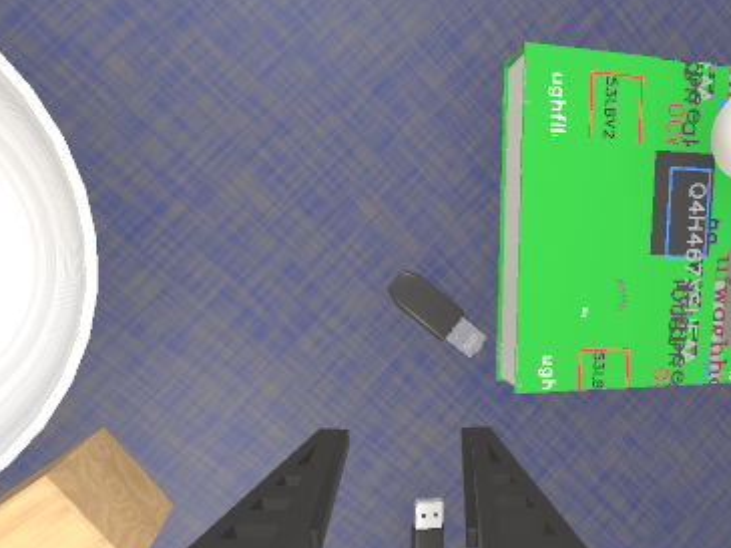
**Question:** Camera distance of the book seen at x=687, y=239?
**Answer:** Close to 0.210 metres.

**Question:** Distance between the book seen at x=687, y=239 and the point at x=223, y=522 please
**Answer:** About 0.210 metres, straight-line.

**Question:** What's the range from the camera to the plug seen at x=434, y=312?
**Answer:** 0.216 metres from the camera.

